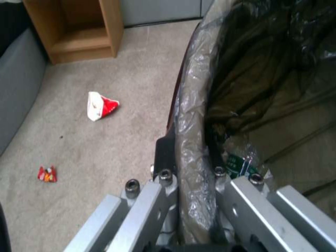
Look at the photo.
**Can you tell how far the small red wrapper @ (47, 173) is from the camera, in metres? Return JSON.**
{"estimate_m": 0.66}

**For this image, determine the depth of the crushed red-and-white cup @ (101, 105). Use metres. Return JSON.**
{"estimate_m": 0.80}

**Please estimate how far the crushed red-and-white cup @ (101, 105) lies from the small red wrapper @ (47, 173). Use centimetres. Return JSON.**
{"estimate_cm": 30}

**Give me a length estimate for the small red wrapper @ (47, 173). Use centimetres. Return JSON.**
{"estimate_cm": 7}

